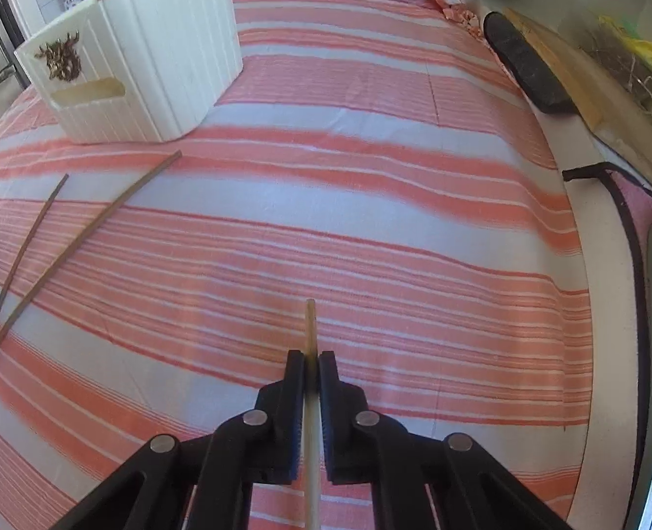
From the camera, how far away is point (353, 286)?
5.70 inches

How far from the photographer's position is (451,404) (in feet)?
0.401

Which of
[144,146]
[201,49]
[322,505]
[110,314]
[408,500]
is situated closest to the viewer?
[408,500]

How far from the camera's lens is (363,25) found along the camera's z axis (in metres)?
0.283

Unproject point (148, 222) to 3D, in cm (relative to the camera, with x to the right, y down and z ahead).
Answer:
(-10.6, -2.7, 15.6)

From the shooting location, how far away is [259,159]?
0.578 feet

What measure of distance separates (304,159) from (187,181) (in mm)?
74

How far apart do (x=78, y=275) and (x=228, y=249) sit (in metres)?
0.104

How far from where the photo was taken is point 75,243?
0.486 ft

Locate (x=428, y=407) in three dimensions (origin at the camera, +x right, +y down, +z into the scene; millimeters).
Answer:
(48, 65, 122)

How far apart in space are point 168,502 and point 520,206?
0.217 m

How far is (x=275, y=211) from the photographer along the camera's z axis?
6.34 inches

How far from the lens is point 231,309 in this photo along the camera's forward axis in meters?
0.138

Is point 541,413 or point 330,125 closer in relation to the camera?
point 541,413

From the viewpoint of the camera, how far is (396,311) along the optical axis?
140 mm

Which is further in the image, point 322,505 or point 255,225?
point 255,225

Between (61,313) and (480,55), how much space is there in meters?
0.486

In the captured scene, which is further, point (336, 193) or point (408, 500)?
point (336, 193)

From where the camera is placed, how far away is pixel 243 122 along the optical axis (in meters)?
0.191

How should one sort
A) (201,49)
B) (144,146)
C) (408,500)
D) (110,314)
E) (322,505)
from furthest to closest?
(144,146)
(201,49)
(110,314)
(322,505)
(408,500)

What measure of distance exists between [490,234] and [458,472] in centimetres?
14.0

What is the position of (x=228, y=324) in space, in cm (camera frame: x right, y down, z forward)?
(-4.6, 2.8, 13.5)
